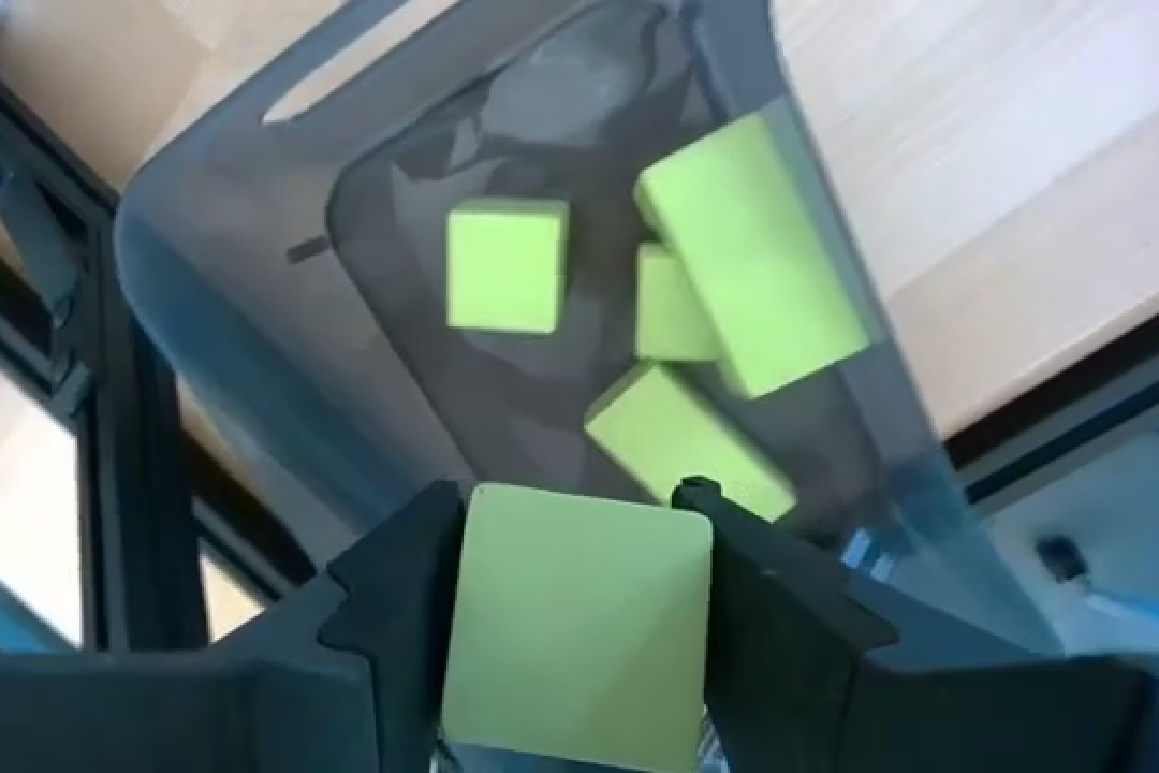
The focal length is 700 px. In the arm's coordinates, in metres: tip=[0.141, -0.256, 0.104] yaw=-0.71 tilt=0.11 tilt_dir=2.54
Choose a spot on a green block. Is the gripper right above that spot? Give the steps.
Green block: at (578, 613)
Going straight down, the gripper lands at: (551, 515)
Offset right in the picture ≈ 0.004 m
Offset up in the picture ≈ 0.005 m, after correcting for the viewing angle (in raw pixels, the point is below the landing spot)
Picture right, in the arm's axes = (cos(yaw), sin(yaw)) = (cos(-0.71), sin(-0.71)) = (0.758, -0.652)
Picture up, in the arm's axes = (-sin(yaw), cos(yaw)) = (0.652, 0.758)
Move = offset right × picture right + offset up × picture up = 0.004 × (0.758, -0.652) + 0.005 × (0.652, 0.758) = (0.006, 0.001) m
Target = tip + move = (0.141, -0.256) + (0.006, 0.001) = (0.147, -0.255) m
Distance to move = √(0.006² + 0.001²) = 0.006 m
Lined up (within 0.02 m)? 0.006 < 0.02, so yes
